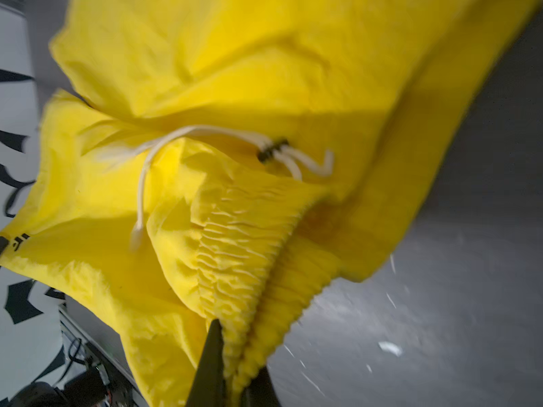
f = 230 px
(1) I'd like the distance from the camera to pixel (485,368). [metres]
Solution: ~0.139 m
(2) Tell me the distance from the viewpoint to pixel (498,10). [metres]
Solution: ~0.121 m
(3) Is the separation between pixel (356,150) and the camera under 0.07 m?
Solution: nope
(4) Compute the norm of the vector from pixel (410,37) to pixel (356,150). [metres]
Solution: ~0.056 m
(5) What's the z-distance of pixel (510,98) from the camera? [metres]
Solution: ~0.123 m
(6) Estimate how far from the lens pixel (410,37) is. [metres]
Solution: ~0.127 m
(7) Give me the depth of pixel (495,373). [metres]
Solution: ~0.137 m
